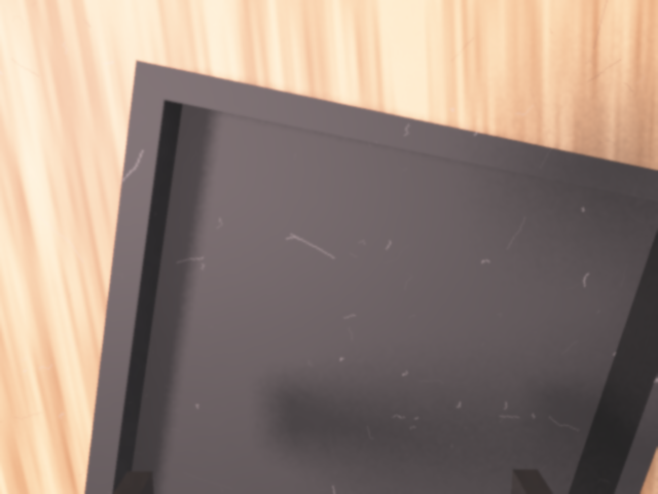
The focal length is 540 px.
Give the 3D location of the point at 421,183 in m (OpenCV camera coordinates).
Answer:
(0.025, -0.017, 0.143)

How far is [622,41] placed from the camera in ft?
0.458

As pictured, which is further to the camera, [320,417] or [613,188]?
[320,417]

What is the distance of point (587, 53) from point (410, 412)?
0.360ft

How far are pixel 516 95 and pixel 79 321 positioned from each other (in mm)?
135

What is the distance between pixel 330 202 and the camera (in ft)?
0.470

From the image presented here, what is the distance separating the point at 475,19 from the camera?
0.137 m

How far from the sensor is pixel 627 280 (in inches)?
5.94

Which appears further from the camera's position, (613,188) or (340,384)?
(340,384)

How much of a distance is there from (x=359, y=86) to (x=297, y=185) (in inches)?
1.19

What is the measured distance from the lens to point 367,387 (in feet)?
0.510

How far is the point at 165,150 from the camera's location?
12.8 centimetres

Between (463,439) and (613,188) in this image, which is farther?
(463,439)

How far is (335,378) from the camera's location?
15.4cm

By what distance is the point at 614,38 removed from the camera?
13.9cm

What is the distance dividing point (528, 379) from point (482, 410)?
1.6 cm

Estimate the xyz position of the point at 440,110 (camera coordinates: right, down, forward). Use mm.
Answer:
(30, -36, 142)
